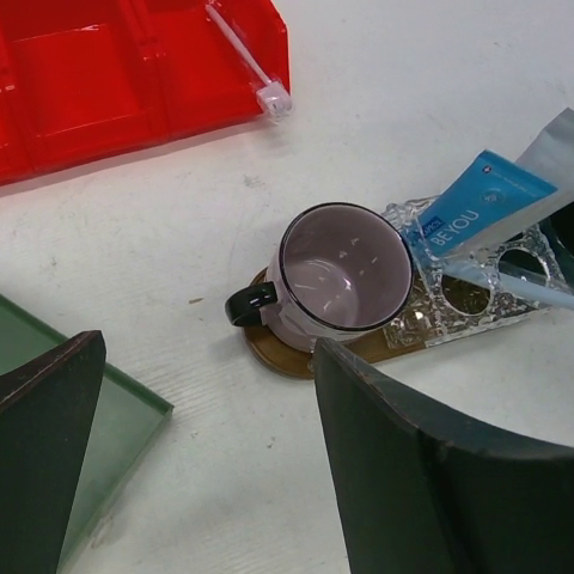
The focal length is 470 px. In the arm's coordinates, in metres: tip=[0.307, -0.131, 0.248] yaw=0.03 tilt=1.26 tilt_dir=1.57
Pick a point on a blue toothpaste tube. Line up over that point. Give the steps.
Blue toothpaste tube: pixel (494, 188)
Where the gripper would land: (184, 422)
Offset right in the picture ≈ 0.167 m
Offset up in the picture ≈ 0.117 m
Picture right, in the arm's axes = (cos(yaw), sin(yaw)) = (cos(0.03), sin(0.03)) = (1.000, 0.030)
Picture up, in the arm's axes = (-sin(yaw), cos(yaw)) = (-0.030, 1.000)
Move = offset right × picture right + offset up × picture up = 0.167 × (1.000, 0.030) + 0.117 × (-0.030, 1.000) = (0.163, 0.122) m
New position = tip + move = (0.307, -0.131) + (0.163, 0.122) = (0.470, -0.009) m
Length of the move = √(0.163² + 0.122²) = 0.204 m
Lined up before the move (within 0.02 m)? 0.204 ≥ 0.02, so no
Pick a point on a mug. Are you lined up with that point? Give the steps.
Mug: pixel (340, 269)
Where the gripper would land: (184, 422)
Offset right in the picture ≈ 0.119 m
Offset up in the picture ≈ 0.118 m
Picture right, in the arm's axes = (cos(yaw), sin(yaw)) = (cos(0.03), sin(0.03)) = (1.000, 0.030)
Picture up, in the arm's axes = (-sin(yaw), cos(yaw)) = (-0.030, 1.000)
Move = offset right × picture right + offset up × picture up = 0.119 × (1.000, 0.030) + 0.118 × (-0.030, 1.000) = (0.115, 0.122) m
New position = tip + move = (0.307, -0.131) + (0.115, 0.122) = (0.422, -0.009) m
Length of the move = √(0.115² + 0.122²) = 0.168 m
Lined up (within 0.02 m)? 0.168 ≥ 0.02, so no
